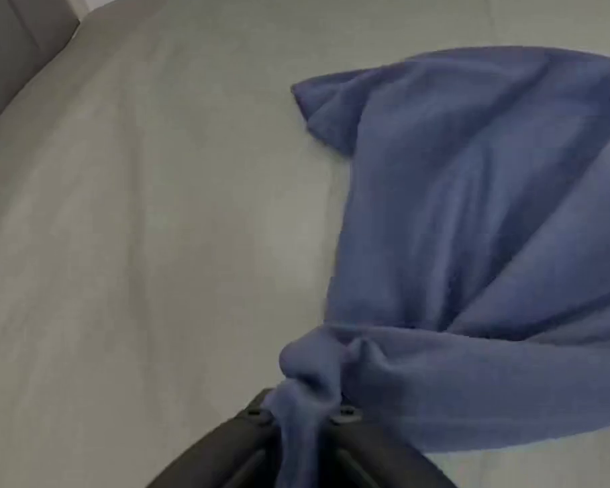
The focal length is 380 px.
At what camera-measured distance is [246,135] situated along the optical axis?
25.7cm

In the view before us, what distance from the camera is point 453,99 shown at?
7.92 inches

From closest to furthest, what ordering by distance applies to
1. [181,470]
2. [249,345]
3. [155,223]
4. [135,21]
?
[181,470]
[249,345]
[155,223]
[135,21]

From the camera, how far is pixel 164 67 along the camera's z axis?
0.347 m

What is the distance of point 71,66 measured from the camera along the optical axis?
432 millimetres

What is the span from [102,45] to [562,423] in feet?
2.030

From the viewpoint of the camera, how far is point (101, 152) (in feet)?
0.928

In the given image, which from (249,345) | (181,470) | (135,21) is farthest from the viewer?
(135,21)

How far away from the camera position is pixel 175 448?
5.92 inches

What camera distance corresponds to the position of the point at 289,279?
7.47 inches

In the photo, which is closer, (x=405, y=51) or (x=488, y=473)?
(x=488, y=473)

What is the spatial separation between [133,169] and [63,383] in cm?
15.8

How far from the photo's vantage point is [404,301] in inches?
6.34

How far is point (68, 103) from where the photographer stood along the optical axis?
360 mm

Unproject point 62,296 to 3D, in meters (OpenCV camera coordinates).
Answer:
(-0.153, 0.034, 0.208)

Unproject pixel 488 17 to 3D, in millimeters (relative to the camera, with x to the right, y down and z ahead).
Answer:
(186, -226, 311)

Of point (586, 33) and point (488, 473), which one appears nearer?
point (488, 473)

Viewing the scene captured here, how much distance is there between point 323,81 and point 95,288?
0.209 m

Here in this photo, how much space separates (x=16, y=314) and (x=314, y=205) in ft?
0.692

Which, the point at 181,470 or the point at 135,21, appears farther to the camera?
the point at 135,21

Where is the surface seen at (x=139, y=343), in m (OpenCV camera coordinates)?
(-0.085, 0.052, 0.182)

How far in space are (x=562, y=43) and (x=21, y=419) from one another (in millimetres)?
511

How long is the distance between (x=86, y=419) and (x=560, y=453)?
0.731 feet
